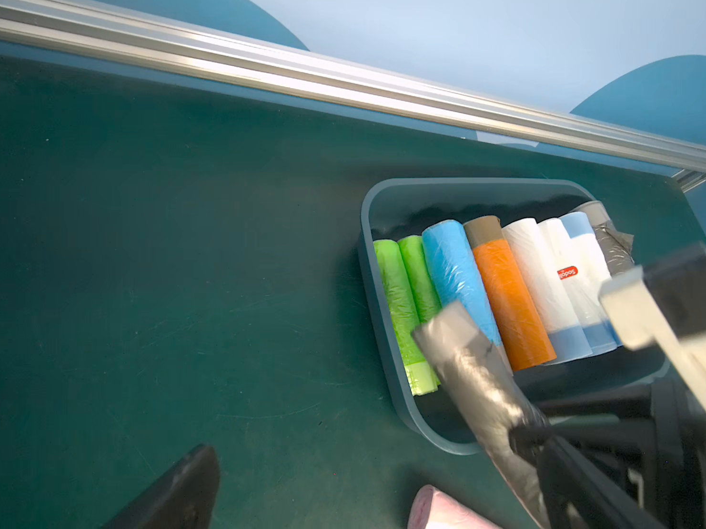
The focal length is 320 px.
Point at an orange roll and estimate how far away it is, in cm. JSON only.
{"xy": [513, 304], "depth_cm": 29.8}
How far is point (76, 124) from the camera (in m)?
0.317
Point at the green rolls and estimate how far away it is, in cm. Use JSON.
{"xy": [401, 298], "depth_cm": 31.2}
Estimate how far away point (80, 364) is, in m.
0.250
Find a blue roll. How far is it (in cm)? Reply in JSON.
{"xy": [457, 274], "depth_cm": 29.7}
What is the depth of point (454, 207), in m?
0.395
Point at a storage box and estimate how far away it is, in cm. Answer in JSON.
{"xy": [368, 274], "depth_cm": 30.1}
